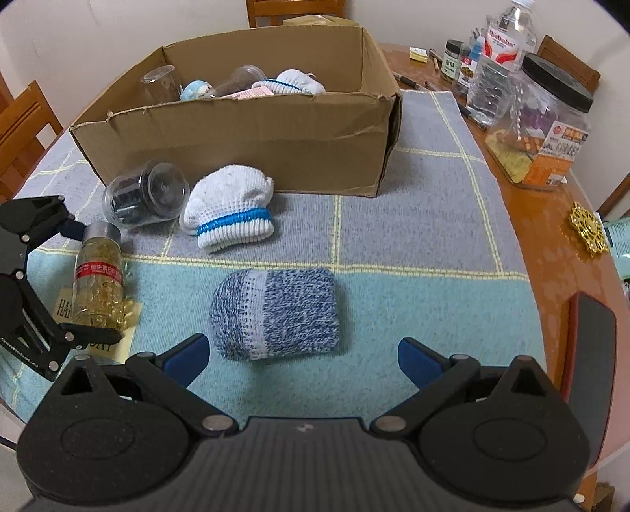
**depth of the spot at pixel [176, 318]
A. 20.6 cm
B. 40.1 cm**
A

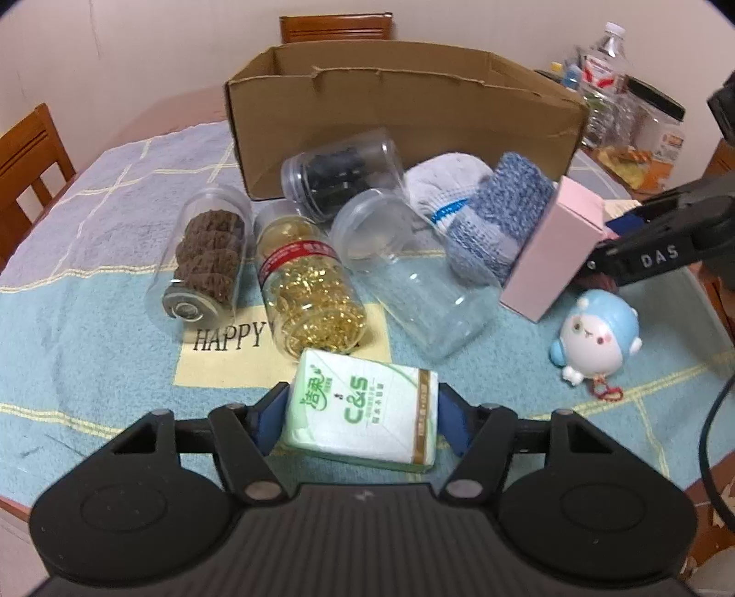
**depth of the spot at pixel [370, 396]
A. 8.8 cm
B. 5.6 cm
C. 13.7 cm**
C

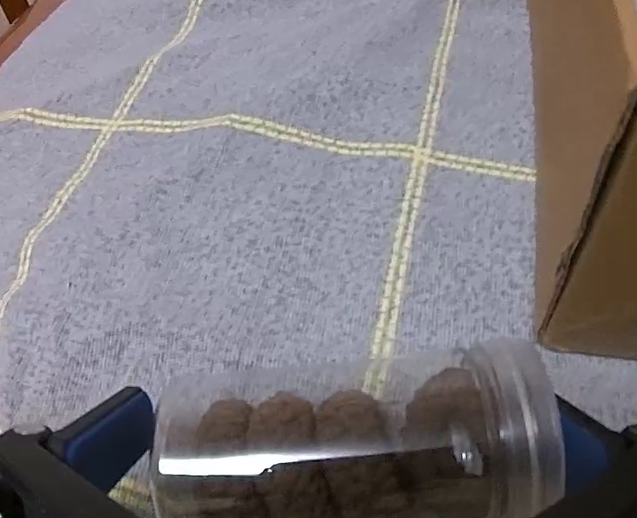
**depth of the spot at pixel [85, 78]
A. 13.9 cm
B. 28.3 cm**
B

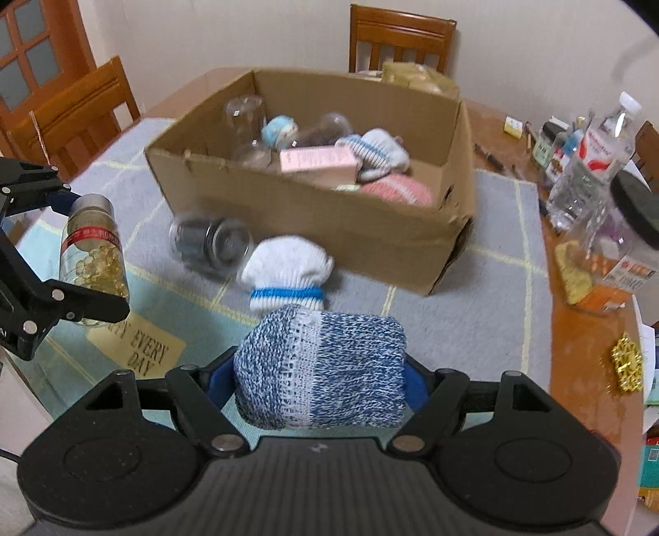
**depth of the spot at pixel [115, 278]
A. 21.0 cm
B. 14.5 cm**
B

